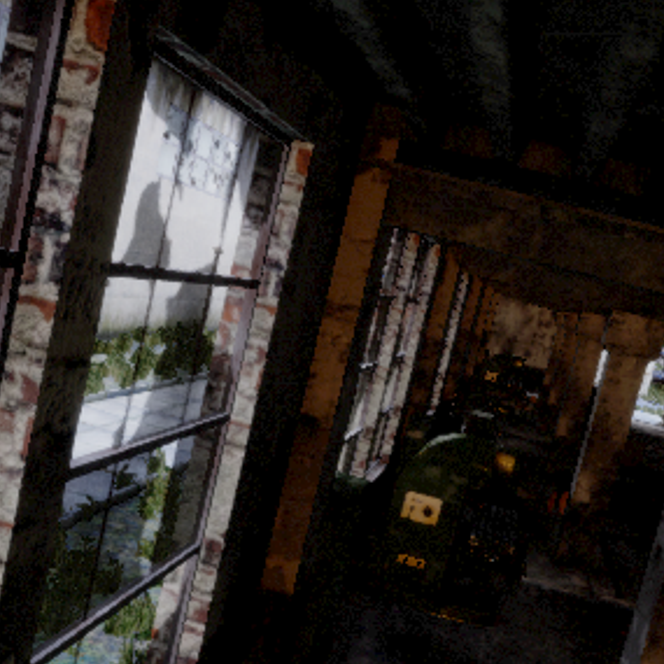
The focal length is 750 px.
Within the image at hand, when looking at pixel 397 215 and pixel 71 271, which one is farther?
pixel 397 215

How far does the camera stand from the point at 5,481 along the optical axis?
246 centimetres

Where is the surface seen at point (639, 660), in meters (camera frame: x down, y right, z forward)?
(2.30, 2.14, 4.79)

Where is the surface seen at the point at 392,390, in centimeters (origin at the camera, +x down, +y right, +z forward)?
(83, 90, 1052)

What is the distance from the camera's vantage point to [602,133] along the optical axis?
3.49 metres

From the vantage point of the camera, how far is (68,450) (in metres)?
2.65

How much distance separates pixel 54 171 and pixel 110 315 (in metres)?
21.1

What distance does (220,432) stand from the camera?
14.3 feet

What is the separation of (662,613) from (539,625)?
4042 mm

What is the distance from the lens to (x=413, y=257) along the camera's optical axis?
8418 mm

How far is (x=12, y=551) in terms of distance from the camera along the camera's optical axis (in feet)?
8.16

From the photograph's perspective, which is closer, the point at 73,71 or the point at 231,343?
the point at 73,71

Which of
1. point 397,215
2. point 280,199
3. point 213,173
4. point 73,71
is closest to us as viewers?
point 73,71

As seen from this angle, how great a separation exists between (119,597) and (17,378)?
162 centimetres

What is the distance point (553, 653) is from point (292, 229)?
6.02 metres

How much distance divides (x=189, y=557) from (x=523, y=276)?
771 centimetres

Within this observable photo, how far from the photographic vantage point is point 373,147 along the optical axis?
514cm

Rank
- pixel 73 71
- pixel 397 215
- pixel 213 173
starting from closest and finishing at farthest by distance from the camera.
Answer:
pixel 73 71
pixel 397 215
pixel 213 173

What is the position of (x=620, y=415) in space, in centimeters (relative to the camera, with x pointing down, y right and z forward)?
(123, 427, 1038)

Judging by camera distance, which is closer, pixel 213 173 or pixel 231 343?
pixel 231 343

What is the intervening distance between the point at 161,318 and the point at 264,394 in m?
21.8

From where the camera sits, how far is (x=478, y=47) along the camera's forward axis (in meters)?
2.84

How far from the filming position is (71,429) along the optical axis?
2633 millimetres
